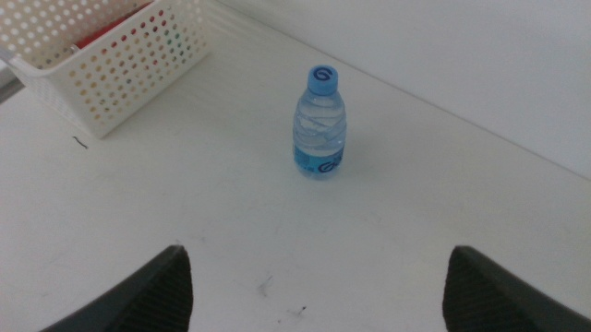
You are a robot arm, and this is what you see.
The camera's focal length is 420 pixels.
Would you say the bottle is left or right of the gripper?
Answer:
right
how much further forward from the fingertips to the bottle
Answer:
about 36.2 centimeters
